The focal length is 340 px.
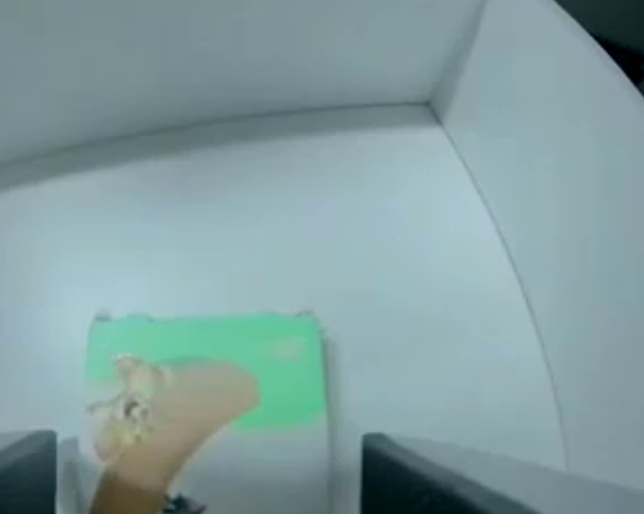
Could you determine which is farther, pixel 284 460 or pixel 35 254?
pixel 35 254

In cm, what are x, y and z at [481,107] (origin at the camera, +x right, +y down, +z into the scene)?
(7.5, -6.6, 15.3)

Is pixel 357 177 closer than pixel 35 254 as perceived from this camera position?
No

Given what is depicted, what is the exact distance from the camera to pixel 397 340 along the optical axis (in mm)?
130

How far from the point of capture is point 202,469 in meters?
0.07

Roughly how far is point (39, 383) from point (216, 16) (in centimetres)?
15.2

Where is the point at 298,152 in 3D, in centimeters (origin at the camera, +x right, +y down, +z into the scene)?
(-0.9, -4.7, 15.4)

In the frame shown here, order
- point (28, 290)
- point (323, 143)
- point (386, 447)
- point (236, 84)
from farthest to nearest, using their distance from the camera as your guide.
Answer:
point (323, 143), point (236, 84), point (28, 290), point (386, 447)

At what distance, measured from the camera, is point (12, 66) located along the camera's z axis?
3.23 inches

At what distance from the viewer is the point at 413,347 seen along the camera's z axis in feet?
0.43

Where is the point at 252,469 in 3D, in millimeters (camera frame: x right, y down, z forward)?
(-14, 52, 74)

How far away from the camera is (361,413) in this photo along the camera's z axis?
116mm

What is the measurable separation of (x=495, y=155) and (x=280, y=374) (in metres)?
0.13

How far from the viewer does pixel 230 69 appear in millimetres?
130

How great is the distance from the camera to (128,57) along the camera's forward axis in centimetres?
10.6

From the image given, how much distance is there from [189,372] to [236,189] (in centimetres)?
7.9

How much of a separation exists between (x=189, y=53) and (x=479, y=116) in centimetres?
12.9

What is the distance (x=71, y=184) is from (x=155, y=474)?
0.12 meters

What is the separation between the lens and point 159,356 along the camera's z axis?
89 millimetres

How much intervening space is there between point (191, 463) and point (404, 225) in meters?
0.12

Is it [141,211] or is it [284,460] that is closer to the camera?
[284,460]

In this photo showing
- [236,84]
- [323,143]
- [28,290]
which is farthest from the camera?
[323,143]

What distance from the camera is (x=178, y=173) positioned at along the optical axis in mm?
134
